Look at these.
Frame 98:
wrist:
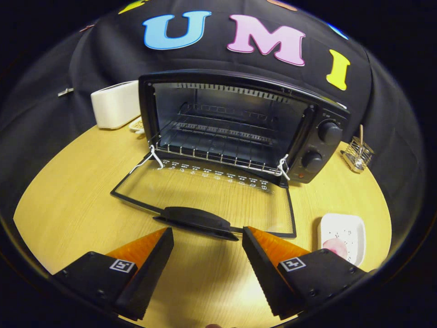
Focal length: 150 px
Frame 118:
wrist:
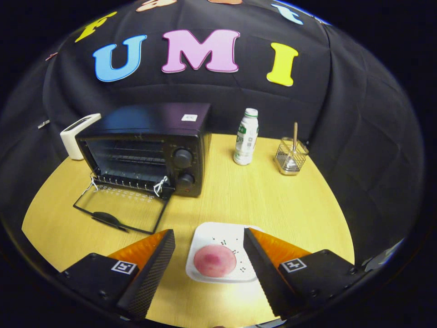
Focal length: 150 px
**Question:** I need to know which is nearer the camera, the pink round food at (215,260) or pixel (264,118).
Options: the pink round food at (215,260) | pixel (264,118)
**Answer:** the pink round food at (215,260)

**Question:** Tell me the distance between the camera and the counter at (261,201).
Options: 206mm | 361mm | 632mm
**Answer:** 361mm

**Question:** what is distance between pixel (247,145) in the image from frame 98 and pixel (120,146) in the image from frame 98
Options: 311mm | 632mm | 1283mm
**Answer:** 311mm

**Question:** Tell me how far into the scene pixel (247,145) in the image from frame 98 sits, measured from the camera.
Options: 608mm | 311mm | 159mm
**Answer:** 311mm

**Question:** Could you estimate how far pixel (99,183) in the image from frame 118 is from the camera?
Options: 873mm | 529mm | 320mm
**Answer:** 320mm

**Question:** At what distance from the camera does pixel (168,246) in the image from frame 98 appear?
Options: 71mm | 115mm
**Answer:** 115mm

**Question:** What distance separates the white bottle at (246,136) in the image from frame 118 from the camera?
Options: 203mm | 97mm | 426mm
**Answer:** 426mm

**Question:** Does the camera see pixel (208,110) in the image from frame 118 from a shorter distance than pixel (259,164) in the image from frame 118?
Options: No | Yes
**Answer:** Yes

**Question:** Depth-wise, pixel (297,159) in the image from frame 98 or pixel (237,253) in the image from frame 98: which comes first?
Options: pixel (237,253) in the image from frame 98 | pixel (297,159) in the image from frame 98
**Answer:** pixel (237,253) in the image from frame 98

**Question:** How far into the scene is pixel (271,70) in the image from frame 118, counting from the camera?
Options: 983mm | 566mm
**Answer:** 566mm

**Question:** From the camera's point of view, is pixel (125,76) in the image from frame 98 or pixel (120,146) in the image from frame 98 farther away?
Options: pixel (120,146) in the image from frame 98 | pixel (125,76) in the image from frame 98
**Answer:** pixel (125,76) in the image from frame 98

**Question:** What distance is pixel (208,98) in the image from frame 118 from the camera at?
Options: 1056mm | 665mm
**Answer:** 665mm

